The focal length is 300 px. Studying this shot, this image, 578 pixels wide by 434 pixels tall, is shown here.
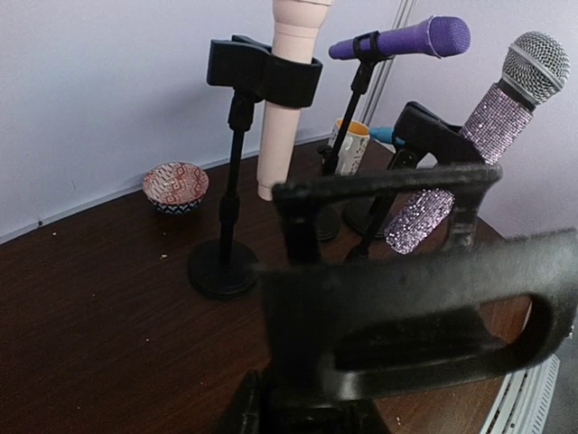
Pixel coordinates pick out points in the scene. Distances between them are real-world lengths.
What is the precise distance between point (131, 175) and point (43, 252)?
0.231 meters

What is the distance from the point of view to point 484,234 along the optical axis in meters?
0.705

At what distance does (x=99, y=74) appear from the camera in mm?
374

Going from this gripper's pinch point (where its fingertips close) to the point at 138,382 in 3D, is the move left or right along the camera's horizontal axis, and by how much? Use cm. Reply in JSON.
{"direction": "left", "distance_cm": 19.2}

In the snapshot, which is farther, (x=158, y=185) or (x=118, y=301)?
(x=158, y=185)

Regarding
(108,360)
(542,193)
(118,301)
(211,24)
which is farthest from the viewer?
(542,193)

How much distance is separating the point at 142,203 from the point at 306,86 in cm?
41.1

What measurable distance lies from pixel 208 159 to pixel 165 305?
1.234 feet

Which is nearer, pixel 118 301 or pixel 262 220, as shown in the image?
pixel 118 301

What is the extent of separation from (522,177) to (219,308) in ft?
2.706

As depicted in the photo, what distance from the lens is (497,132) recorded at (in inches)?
7.35

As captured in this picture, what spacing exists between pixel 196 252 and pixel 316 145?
498 millimetres

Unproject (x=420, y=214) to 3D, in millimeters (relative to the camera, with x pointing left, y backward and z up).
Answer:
(-113, -263, 10)

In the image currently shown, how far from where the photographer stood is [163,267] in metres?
0.427

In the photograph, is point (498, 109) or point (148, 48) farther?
point (148, 48)

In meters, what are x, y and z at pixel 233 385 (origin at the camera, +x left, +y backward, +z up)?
(0.077, -0.330, -0.193)

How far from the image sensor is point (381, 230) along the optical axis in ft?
1.903

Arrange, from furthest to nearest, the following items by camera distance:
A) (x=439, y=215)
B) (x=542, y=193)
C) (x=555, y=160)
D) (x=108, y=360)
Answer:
1. (x=542, y=193)
2. (x=555, y=160)
3. (x=108, y=360)
4. (x=439, y=215)

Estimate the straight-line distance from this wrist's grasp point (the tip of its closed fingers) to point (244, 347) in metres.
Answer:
0.305

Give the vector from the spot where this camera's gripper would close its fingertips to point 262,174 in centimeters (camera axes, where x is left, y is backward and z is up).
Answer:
(3.6, -20.5, 10.5)

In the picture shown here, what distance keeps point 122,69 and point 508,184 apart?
0.956 metres

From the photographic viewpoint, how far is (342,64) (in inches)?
29.45

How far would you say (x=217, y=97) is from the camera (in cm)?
56.7

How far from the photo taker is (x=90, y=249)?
411 millimetres

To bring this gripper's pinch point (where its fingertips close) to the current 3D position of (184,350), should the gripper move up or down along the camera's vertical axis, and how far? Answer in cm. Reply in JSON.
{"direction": "down", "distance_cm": 10.4}

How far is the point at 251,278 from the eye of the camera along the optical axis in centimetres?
43.6

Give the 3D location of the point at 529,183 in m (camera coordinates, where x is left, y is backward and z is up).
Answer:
(-0.645, -0.669, 0.119)
